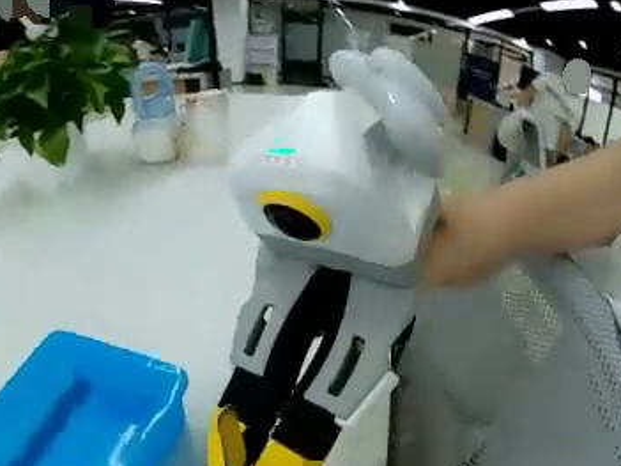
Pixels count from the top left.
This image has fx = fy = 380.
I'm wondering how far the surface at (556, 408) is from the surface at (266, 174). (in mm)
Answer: 208 mm
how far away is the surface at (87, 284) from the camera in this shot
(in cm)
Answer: 35.7 cm
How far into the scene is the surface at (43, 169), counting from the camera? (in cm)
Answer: 71.3 cm
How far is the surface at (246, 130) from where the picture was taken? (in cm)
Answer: 97.4 cm
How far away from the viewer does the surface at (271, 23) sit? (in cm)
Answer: 521.7 cm
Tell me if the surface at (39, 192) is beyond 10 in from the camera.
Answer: yes
